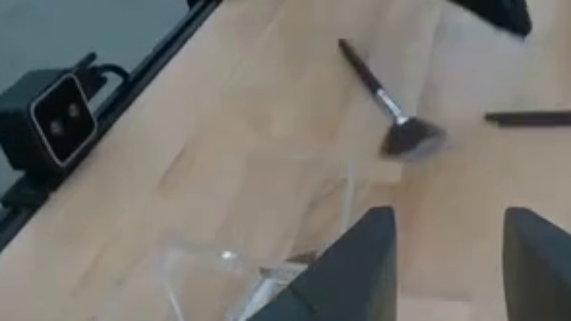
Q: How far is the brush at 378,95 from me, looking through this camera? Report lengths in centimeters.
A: Approx. 42.7 centimeters.
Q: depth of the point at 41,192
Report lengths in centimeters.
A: Approx. 38.4 centimeters.
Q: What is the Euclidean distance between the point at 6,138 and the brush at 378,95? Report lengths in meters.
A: Approx. 0.223 meters.
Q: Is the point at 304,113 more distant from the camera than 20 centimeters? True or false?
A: True.
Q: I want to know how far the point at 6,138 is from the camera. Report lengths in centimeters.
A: Approx. 37.4 centimeters.
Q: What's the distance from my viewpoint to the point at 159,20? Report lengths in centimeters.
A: Approx. 241.1 centimeters.
